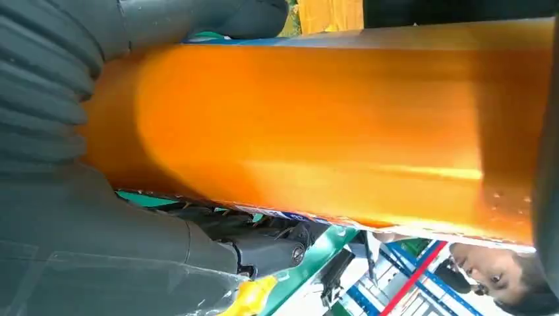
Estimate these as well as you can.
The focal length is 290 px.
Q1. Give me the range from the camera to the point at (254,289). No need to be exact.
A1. It's about 0.49 metres away.

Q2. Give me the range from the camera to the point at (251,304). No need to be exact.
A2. It's about 0.49 metres away.

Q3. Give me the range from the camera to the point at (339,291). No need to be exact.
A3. It's about 0.90 metres away.

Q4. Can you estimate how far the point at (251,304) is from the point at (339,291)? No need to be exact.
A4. It comes to 0.50 metres.

